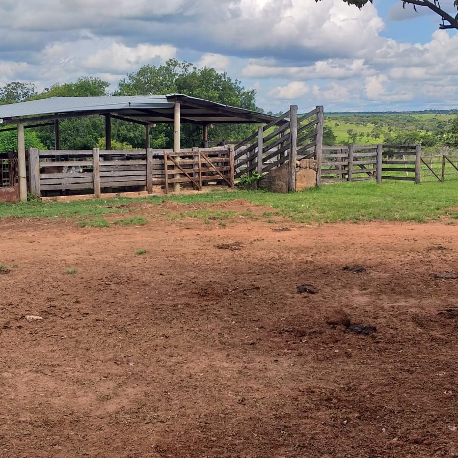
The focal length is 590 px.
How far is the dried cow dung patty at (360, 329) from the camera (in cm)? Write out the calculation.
Edge pixels: (347, 328), (376, 330)
True size: about 30.8 cm
Size in pixels = sqrt((376 - 347)^2 + (330 - 328)^2) = 29 px
Depth = focal length * true size / size in pixels = 590 * 30.8 / 29 = 626.6 cm
